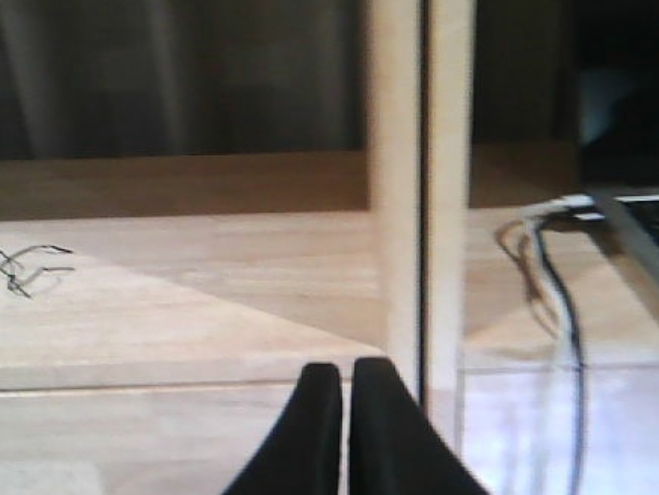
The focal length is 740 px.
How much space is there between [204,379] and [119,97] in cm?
39.9

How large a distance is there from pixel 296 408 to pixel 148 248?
43.4 centimetres

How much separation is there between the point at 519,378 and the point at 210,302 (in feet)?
0.611

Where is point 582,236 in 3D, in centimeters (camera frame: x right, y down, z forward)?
(17.4, -0.8, 51.4)

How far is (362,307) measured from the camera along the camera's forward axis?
443 mm

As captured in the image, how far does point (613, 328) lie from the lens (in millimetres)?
423

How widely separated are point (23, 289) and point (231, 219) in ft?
0.488

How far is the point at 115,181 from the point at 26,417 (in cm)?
25.2

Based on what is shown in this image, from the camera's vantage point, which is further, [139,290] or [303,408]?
[139,290]

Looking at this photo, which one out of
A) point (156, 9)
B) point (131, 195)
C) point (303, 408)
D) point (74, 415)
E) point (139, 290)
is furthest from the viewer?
point (156, 9)

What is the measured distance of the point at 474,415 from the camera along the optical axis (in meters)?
0.436

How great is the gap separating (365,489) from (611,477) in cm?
42.1

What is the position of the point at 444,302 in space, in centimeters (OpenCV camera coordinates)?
(6.1, 2.9, 39.9)

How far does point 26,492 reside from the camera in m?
0.451

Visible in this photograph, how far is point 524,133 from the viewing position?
0.717 metres

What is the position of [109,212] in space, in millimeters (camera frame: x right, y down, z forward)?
(-167, -27, 574)

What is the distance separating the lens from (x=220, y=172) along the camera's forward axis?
2.109ft

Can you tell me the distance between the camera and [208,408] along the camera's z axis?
16.67 inches

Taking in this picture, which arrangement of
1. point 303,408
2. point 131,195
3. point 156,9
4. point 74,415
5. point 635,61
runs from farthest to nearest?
point 156,9, point 131,195, point 635,61, point 74,415, point 303,408

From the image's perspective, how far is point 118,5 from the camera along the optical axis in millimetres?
682

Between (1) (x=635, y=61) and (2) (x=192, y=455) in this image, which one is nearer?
(2) (x=192, y=455)

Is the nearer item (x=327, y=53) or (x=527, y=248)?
(x=527, y=248)

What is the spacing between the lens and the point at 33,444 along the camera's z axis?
17.07 inches
